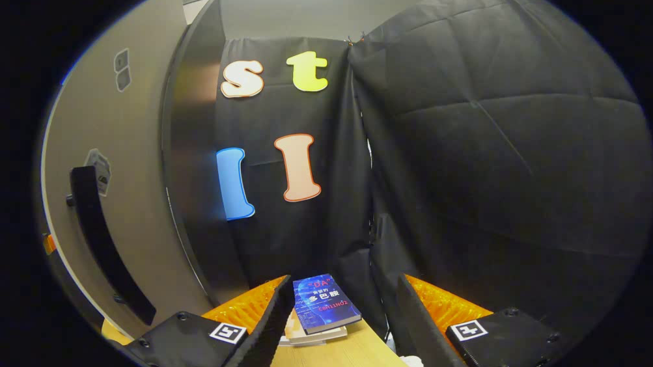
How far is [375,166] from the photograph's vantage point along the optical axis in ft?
2.913

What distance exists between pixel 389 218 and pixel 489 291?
0.535 meters

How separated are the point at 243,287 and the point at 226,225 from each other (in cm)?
22.7

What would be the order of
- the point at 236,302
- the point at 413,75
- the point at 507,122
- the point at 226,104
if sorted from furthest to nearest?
the point at 226,104, the point at 413,75, the point at 507,122, the point at 236,302

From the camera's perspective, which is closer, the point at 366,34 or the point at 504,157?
the point at 504,157

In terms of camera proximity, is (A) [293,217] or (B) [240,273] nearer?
(B) [240,273]

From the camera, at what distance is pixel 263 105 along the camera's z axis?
80.3cm

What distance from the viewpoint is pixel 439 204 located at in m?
0.570

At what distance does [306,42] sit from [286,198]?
0.914 meters

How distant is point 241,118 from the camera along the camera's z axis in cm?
76.7

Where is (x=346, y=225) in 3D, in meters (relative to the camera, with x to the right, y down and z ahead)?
(0.088, 0.217, 0.935)

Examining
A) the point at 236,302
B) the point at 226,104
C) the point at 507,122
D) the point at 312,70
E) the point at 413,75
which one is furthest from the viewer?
the point at 312,70

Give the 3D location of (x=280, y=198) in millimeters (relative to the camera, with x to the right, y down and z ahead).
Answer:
(-190, 68, 853)

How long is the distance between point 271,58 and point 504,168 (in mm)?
1030

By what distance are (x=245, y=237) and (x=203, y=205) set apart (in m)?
0.457

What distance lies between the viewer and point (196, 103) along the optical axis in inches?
14.48

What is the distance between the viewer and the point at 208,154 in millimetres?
475

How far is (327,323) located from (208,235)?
1.266 ft

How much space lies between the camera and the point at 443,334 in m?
0.056

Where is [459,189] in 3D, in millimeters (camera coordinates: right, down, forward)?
(359, 14, 488)

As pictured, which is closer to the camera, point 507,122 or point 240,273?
point 507,122

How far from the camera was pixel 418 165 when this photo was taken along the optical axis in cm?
63.4

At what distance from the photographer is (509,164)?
0.335 meters
